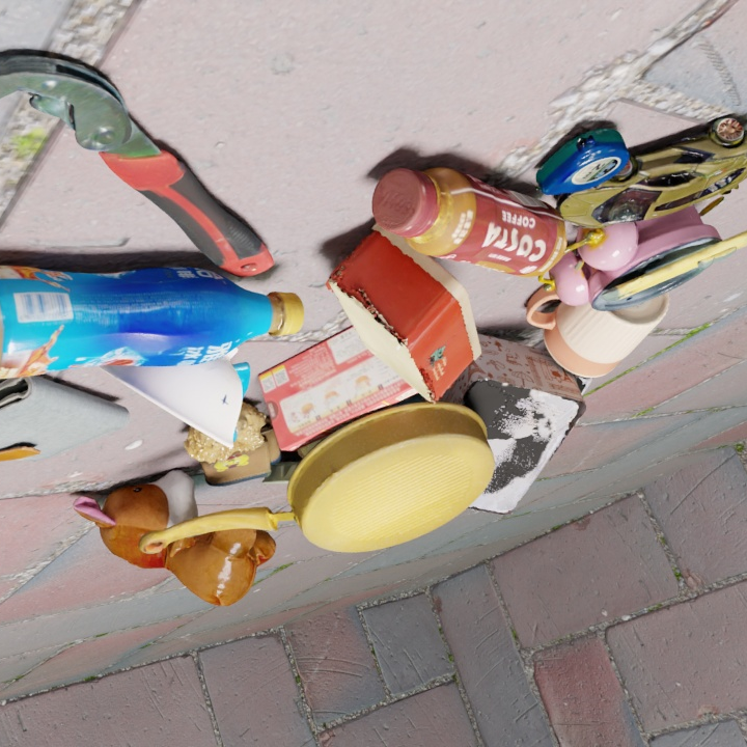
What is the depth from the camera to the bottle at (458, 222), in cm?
64.5
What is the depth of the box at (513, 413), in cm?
101.4
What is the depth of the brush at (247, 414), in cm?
84.9
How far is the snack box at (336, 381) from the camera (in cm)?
83.7
